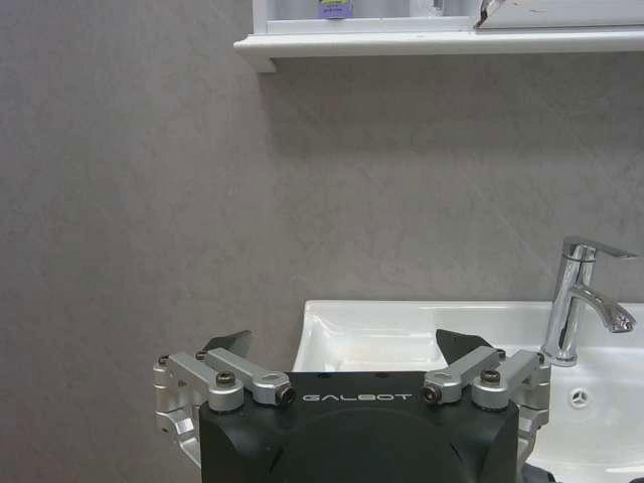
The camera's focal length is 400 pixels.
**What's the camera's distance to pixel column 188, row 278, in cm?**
About 67.7 centimeters from the camera.

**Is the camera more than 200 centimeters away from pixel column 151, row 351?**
no

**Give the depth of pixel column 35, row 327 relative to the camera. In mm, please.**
Roughly 713 millimeters from the viewpoint.

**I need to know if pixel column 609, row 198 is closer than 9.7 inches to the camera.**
no

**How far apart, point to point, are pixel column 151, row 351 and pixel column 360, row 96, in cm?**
The distance is about 56.9 centimeters.

